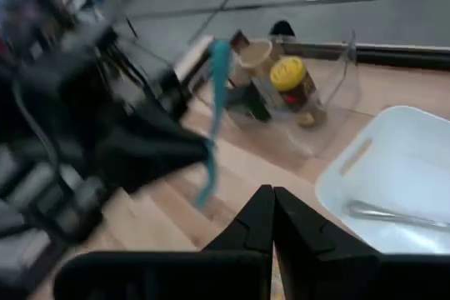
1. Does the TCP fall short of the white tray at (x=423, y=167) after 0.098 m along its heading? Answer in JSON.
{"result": true}
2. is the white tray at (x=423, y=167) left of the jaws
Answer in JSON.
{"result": false}
